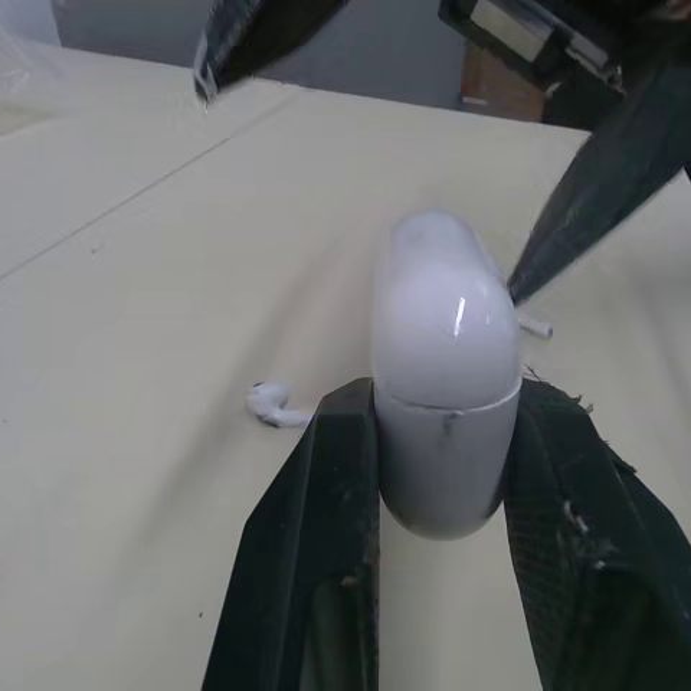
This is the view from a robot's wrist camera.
Operator: The earbud case width (m)? Just the number.
Robot: 0.02
Operator: How much does the earbud case measure along its longest side (m)? Just the number.
Robot: 0.05
